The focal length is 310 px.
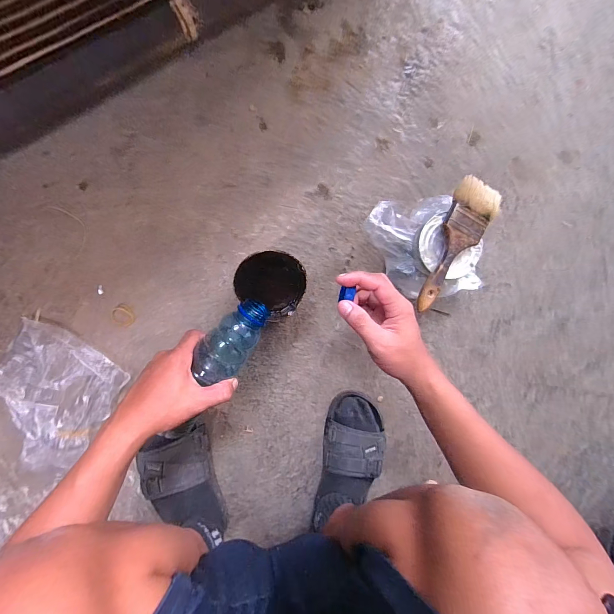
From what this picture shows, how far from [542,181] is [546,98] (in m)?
0.15

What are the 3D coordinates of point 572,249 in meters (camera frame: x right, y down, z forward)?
(0.541, -0.117, 0.627)

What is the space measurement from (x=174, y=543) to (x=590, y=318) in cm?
81.8

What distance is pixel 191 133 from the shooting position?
51.5cm

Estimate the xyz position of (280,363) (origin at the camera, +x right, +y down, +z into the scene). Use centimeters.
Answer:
(-4.8, 10.2, 56.0)

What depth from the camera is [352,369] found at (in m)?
0.58

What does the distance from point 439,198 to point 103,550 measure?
54.6 centimetres

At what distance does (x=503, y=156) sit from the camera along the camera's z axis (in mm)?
590

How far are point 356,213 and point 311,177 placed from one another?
0.10m

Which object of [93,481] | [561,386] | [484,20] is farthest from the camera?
[561,386]

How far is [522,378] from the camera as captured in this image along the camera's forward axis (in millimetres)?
628

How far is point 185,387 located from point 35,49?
1.482 ft

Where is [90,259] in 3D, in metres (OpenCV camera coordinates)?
(-0.360, -0.079, 0.513)

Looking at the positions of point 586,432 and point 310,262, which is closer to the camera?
point 310,262

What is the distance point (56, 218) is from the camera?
19.78 inches

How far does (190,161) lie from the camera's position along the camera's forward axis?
1.708 feet

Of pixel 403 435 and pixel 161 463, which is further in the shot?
pixel 403 435

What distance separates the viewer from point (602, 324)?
65.1 centimetres

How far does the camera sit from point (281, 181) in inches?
21.32

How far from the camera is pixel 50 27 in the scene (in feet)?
1.20

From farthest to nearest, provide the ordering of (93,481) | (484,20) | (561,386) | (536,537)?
1. (561,386)
2. (484,20)
3. (93,481)
4. (536,537)

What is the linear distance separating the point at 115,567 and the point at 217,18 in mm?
664

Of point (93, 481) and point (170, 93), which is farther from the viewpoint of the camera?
point (170, 93)
